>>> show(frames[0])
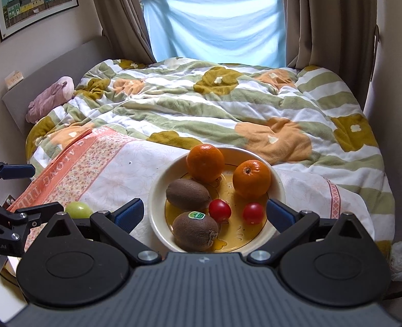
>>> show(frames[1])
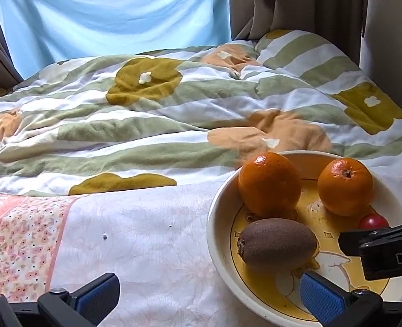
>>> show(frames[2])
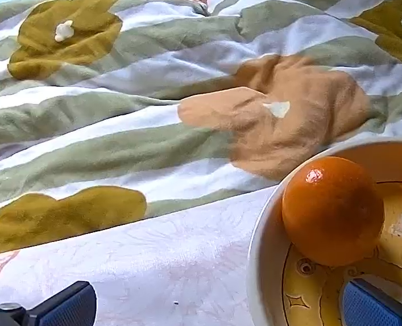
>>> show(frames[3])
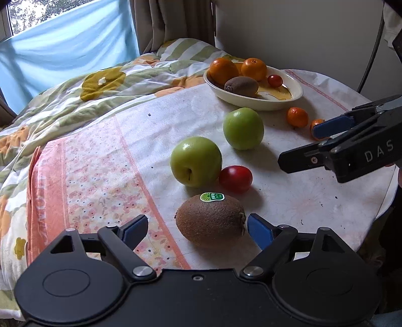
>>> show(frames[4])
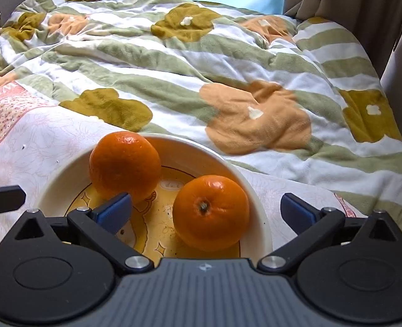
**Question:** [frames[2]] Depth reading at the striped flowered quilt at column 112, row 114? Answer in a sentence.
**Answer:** The striped flowered quilt at column 112, row 114 appears at a camera distance of 67.1 centimetres.

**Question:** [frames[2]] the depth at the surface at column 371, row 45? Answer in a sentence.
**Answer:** The surface at column 371, row 45 appears at a camera distance of 67.1 centimetres.

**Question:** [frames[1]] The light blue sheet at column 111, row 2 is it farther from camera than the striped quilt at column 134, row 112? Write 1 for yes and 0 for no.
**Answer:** 1

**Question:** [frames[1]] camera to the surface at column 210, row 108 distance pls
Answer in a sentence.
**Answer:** The depth of the surface at column 210, row 108 is 76.7 centimetres.

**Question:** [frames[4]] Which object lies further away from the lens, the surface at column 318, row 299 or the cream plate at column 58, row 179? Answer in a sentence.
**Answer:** Between the surface at column 318, row 299 and the cream plate at column 58, row 179, the more distant from the lens is the cream plate at column 58, row 179.

